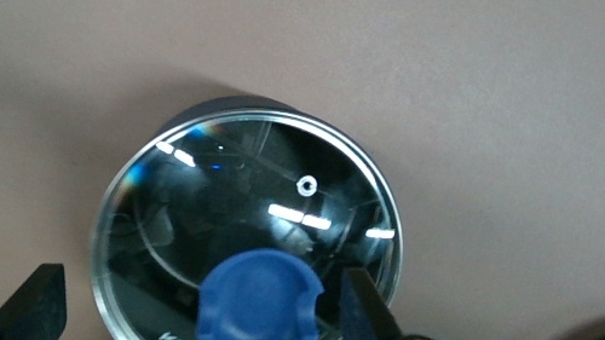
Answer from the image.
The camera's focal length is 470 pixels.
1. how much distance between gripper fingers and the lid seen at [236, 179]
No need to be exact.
5 in.
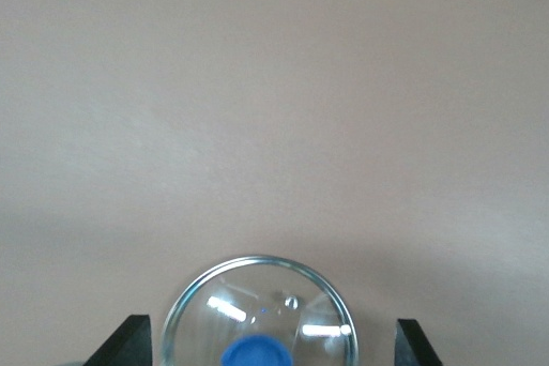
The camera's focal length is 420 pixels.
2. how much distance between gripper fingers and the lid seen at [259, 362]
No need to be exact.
6 in.
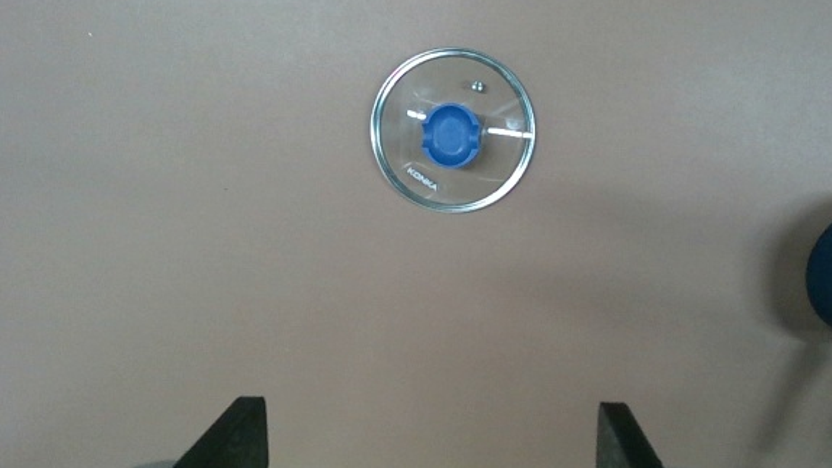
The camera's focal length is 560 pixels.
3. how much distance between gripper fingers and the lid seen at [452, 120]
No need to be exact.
16 in.
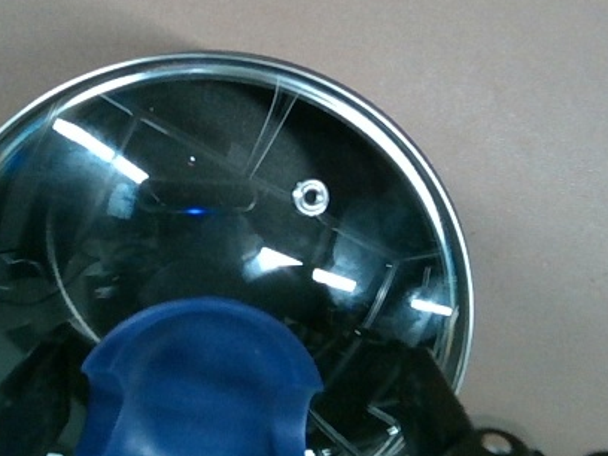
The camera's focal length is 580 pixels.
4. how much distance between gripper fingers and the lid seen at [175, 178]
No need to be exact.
3 in.
